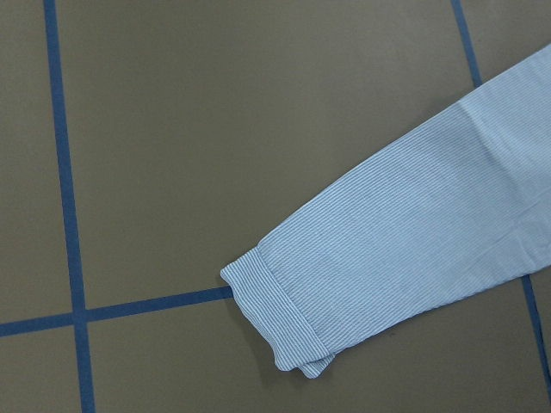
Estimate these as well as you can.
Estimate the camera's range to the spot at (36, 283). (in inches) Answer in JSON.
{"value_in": 12.6}
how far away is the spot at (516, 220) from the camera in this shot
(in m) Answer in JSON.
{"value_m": 0.388}
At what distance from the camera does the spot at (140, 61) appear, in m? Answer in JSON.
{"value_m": 0.360}
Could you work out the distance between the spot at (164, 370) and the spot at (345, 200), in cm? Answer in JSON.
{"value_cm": 21.1}
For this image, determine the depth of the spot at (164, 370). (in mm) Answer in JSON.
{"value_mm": 323}
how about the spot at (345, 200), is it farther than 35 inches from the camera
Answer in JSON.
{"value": false}
